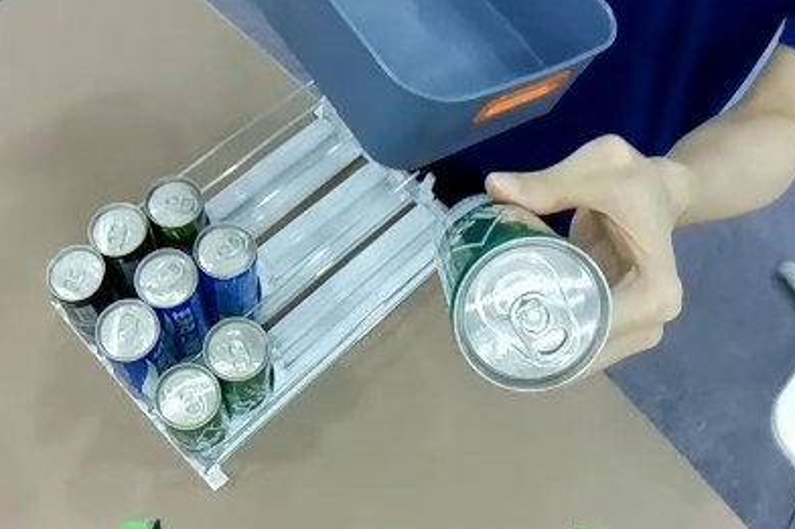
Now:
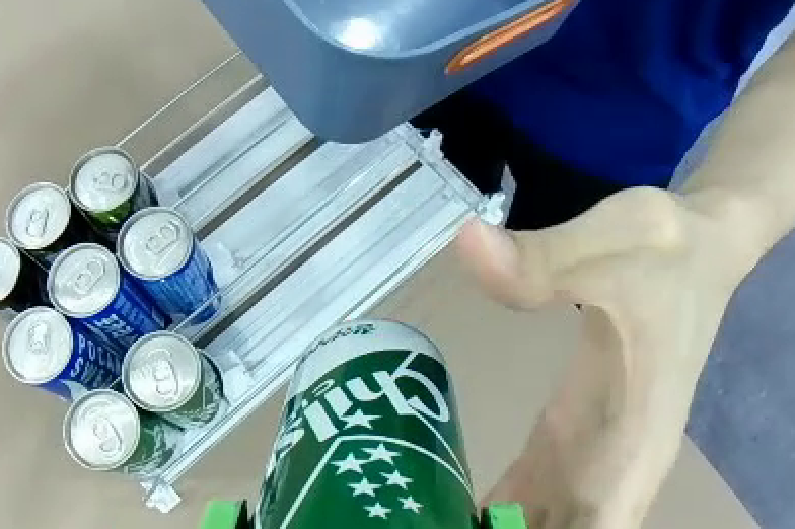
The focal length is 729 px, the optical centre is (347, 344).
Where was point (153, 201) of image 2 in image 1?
[208, 223]
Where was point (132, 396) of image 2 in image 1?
[213, 369]
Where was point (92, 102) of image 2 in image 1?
[134, 148]
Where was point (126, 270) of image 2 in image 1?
[202, 271]
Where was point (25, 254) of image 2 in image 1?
[108, 260]
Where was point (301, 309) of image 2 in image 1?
[325, 318]
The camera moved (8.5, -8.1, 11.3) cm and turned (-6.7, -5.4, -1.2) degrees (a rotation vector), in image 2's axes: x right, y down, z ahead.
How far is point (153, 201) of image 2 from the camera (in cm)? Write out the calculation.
In image 1: (208, 223)
Lens distortion: small
Corrected for the turn = (208, 223) rotated by (6.7, 5.4, 1.2) degrees = (279, 133)
Shift in x = 279 - 153 = 126 px
Pixels from centre = 279 - 347 = -68 px
Depth = (focal length · move right - pixels from centre · move ahead) / shift = (729 · 8.5 - (-68) · 11.3) / 126 = (6196.5 - (-768.4)) / 126 = 6964.9 / 126 = 55.3 cm
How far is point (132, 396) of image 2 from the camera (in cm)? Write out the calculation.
In image 1: (213, 369)
Lens distortion: small
Corrected for the turn = (213, 369) rotated by (6.7, 5.4, 1.2) degrees = (283, 282)
Shift in x = 283 - 132 = 151 px
Pixels from centre = 283 - 347 = -64 px
Depth = (focal length · move right - pixels from centre · move ahead) / shift = (729 · 8.5 - (-64) · 11.3) / 151 = (6196.5 - (-723.2)) / 151 = 6919.7 / 151 = 45.8 cm
